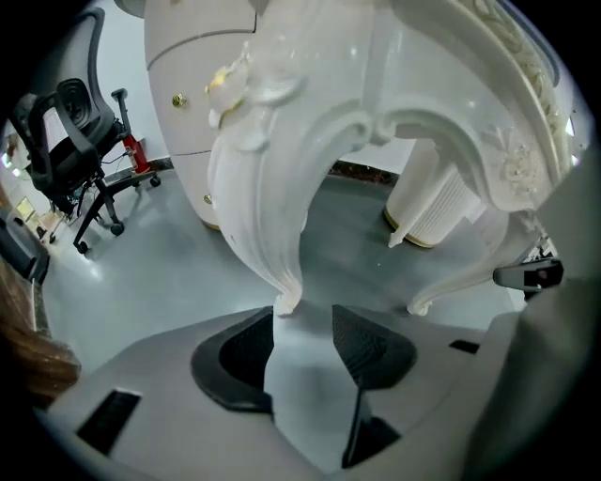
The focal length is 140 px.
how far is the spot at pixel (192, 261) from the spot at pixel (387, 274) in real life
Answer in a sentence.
It comes to 56.8 cm.
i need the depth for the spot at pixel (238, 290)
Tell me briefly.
Looks like 32.6 cm.
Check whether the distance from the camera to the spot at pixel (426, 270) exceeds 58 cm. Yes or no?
no
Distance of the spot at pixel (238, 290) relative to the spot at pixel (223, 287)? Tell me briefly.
About 4.6 cm.
